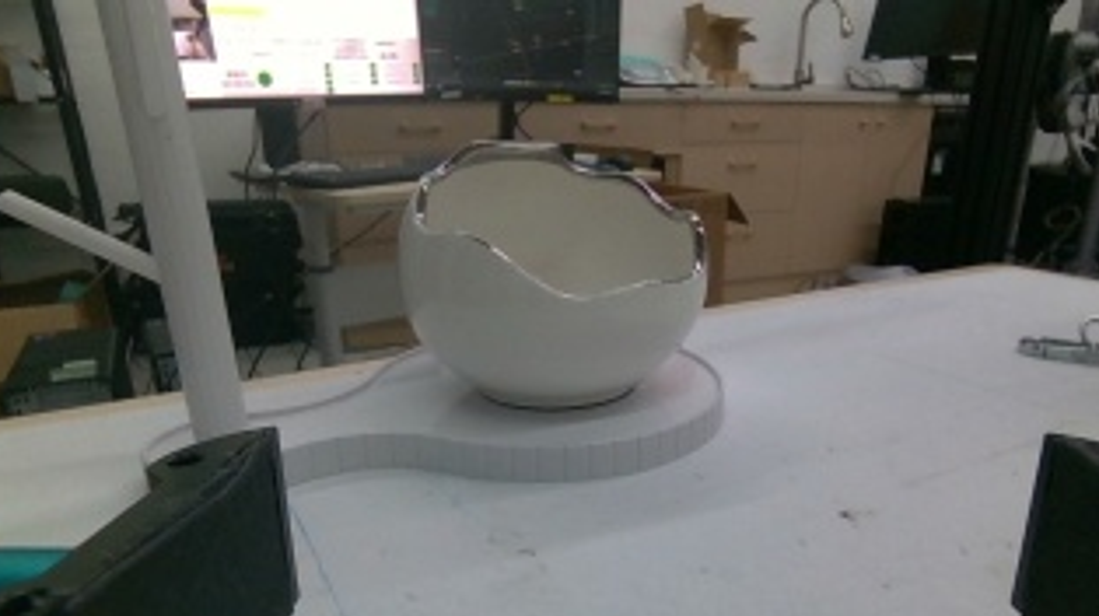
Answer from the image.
### Which direction, right or left, gets the white post at column 131, row 50 over to the white egg-shaped bowl at column 547, row 253?
(A) right
(B) left
A

### With the white post at column 131, row 50 as the fixed target, is the white egg-shaped bowl at column 547, row 253 moved down or up in the image?
(A) down
(B) up
B

### What is the depth of the white post at column 131, row 50 relative to the white egg-shaped bowl at column 547, row 253, as seen from the camera: closer or farther?
(A) closer
(B) farther
A

### Is the white egg-shaped bowl at column 547, row 253 too wide for gripper fingers that max out at 6.1 centimetres?
(A) Yes
(B) No
A

